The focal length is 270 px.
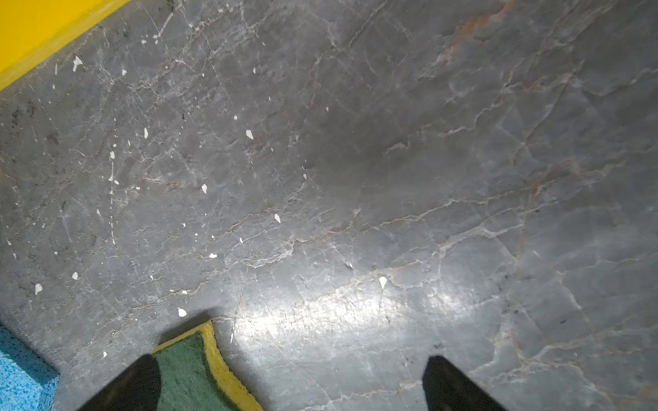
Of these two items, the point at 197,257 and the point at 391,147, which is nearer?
the point at 391,147

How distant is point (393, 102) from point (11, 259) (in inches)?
14.43

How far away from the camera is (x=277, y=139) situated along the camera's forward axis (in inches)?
7.08

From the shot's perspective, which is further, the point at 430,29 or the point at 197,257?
the point at 197,257

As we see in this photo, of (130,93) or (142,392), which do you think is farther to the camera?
(130,93)

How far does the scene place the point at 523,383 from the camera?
6.95 inches

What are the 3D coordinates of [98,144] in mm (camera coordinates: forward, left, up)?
(199, 186, 46)

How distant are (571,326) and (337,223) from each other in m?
0.139

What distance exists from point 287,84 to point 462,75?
3.96 inches

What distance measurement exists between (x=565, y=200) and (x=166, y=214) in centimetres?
25.3

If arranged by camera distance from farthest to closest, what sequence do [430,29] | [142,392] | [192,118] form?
[192,118], [430,29], [142,392]

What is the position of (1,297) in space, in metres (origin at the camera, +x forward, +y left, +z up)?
(0.233, 0.334, -0.088)

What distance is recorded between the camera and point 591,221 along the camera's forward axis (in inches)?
6.43

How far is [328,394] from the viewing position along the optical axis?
195 mm

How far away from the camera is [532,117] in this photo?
0.529 ft

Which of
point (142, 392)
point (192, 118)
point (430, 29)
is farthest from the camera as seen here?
point (192, 118)

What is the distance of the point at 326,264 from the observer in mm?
185

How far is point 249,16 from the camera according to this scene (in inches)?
6.83

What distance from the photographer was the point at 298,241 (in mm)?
186

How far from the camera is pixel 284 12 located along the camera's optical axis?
171mm

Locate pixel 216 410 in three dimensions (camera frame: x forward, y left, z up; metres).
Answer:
(0.181, 0.079, -0.136)

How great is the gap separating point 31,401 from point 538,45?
470 millimetres

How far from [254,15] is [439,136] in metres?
0.135
